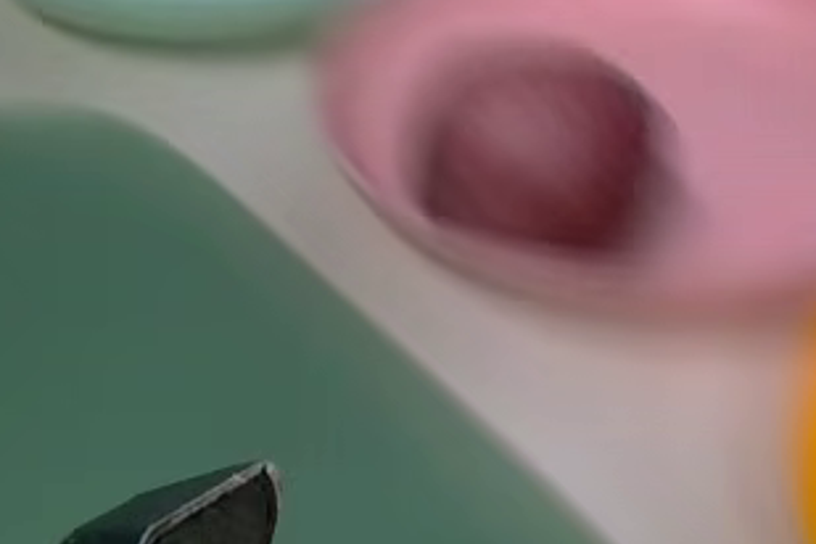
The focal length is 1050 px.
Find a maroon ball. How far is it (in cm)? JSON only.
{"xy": [540, 143], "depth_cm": 26.7}
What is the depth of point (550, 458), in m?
0.237
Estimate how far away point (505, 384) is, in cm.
25.3
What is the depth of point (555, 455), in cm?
23.8
